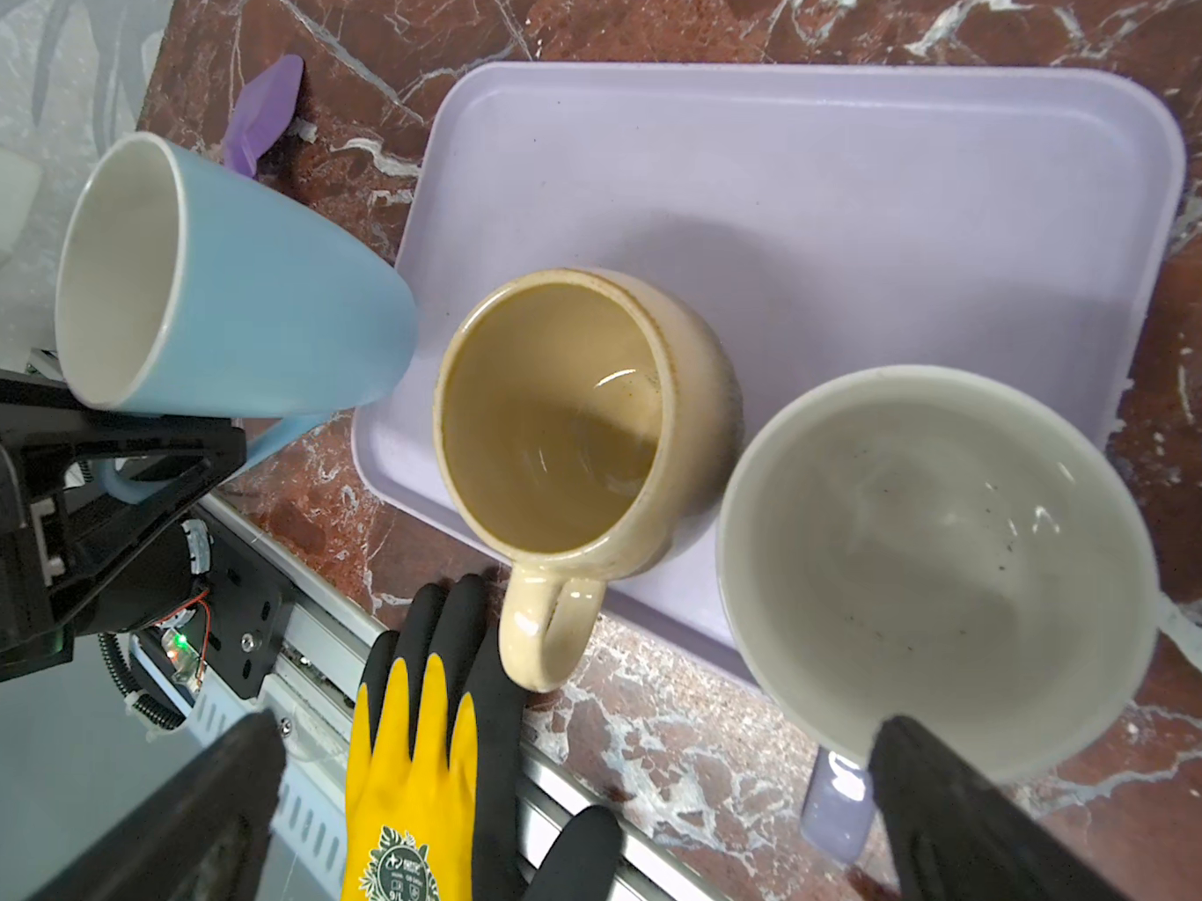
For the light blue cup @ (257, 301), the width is 0.076 m.
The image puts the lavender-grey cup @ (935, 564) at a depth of 0.201 m.
